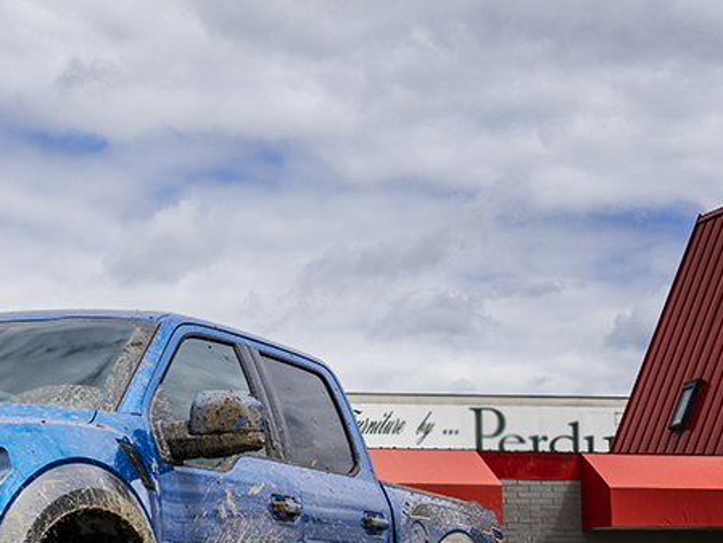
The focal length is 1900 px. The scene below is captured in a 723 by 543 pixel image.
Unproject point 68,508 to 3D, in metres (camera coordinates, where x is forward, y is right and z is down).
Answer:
(6.62, -1.03, 0.83)

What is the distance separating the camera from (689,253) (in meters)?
40.5

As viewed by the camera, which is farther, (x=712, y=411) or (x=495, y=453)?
(x=712, y=411)

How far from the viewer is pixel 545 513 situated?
2995 cm

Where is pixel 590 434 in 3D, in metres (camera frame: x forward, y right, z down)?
(43.59, 5.20, 3.72)

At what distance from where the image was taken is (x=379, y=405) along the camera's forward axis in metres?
40.7

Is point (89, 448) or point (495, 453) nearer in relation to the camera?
point (89, 448)

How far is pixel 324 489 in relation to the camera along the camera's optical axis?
868 cm

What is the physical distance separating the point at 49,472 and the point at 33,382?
3.65 feet

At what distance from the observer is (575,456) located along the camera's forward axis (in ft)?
99.3

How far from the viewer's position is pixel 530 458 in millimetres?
30004

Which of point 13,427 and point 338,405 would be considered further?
point 338,405

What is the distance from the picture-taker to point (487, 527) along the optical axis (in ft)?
34.5

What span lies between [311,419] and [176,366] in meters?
1.37

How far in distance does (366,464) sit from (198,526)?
2038 mm

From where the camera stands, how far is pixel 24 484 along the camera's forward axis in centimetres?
648

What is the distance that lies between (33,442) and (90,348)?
1.31 m

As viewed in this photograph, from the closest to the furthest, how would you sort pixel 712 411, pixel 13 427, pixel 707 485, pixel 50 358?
pixel 13 427 → pixel 50 358 → pixel 707 485 → pixel 712 411

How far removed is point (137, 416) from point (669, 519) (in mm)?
22915

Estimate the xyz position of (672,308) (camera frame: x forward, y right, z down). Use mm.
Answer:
(40151, 6478, 785)

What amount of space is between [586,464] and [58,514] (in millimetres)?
23969

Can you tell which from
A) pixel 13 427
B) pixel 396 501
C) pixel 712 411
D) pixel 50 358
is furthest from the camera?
pixel 712 411

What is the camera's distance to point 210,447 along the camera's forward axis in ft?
23.8
